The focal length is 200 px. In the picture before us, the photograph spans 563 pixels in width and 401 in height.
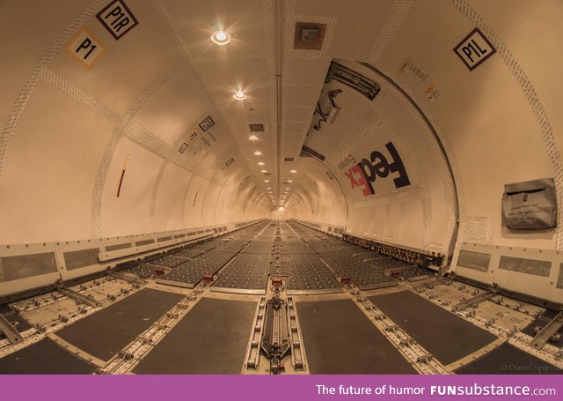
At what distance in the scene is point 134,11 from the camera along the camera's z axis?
2.95m

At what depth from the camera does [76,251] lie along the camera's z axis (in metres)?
3.88

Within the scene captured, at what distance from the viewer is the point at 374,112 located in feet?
17.4

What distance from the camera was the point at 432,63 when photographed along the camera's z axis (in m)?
3.50

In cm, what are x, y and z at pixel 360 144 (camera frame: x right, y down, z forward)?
(266, -187, 674)

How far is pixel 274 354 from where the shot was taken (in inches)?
79.4

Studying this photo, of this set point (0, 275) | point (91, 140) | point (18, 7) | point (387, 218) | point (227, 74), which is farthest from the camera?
point (387, 218)

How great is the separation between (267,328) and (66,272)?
3.95 metres

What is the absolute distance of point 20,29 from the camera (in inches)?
95.7

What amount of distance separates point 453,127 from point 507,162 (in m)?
1.07

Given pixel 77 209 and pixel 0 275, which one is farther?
pixel 77 209

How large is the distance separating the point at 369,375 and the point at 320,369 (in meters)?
0.45

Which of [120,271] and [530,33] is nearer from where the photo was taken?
[530,33]

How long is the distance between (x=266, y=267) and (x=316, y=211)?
50.1ft

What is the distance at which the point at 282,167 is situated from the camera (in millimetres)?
13062

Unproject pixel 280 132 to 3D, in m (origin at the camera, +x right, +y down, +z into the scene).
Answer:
(-0.05, -2.60, 7.67)

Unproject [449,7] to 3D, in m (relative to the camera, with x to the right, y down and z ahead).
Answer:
(2.36, -2.71, 2.82)

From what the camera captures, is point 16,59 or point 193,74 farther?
point 193,74

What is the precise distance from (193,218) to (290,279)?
659 cm

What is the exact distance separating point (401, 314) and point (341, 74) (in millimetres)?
5005

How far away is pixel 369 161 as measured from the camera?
696 centimetres

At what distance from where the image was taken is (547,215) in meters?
2.91

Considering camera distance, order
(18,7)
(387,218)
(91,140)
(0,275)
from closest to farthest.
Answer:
(18,7) < (0,275) < (91,140) < (387,218)
